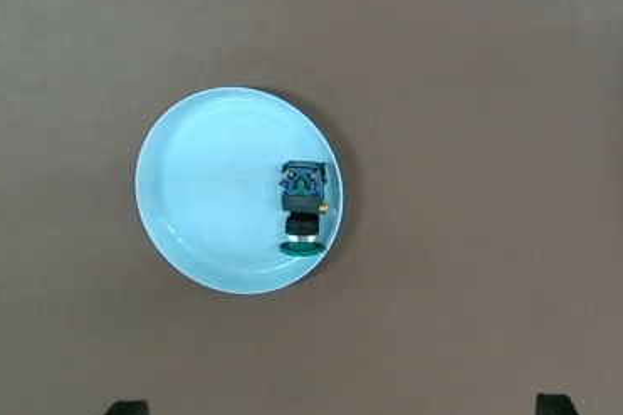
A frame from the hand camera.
the light blue plate breadth = 18.2 centimeters
the light blue plate observed depth = 57.6 centimeters
